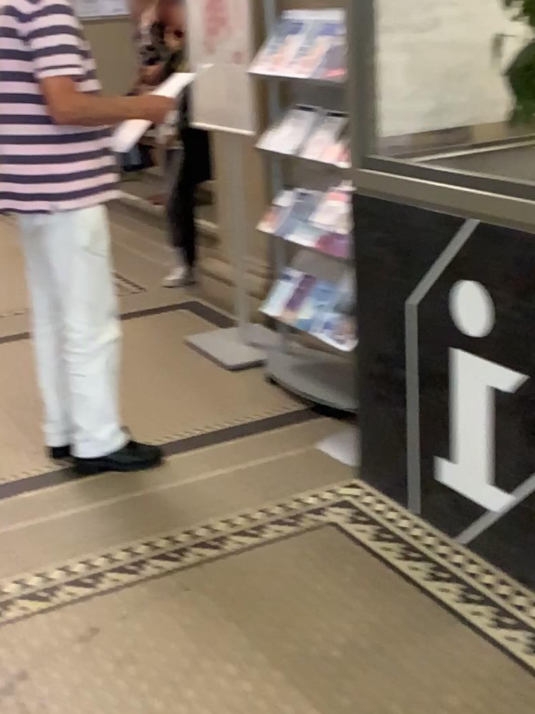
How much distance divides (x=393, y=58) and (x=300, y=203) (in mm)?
1095

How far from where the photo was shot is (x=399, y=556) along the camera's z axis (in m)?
3.00

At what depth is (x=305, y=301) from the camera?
4174 millimetres

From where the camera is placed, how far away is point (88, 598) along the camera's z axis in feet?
9.47

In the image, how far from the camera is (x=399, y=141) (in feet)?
10.5

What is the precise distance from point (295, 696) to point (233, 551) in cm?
69

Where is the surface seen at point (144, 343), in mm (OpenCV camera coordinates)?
(-549, -61, 4923)

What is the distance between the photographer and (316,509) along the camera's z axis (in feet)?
10.8

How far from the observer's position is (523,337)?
8.76ft

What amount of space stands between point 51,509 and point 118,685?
3.23ft

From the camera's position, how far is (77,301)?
3536mm

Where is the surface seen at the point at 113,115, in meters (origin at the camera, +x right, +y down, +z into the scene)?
(-0.46, -0.73, 3.28)

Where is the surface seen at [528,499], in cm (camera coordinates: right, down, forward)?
(65, 35, 276)

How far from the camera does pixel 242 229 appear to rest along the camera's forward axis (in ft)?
14.7

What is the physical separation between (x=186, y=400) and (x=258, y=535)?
3.81 feet

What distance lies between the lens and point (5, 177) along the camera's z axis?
3311 mm
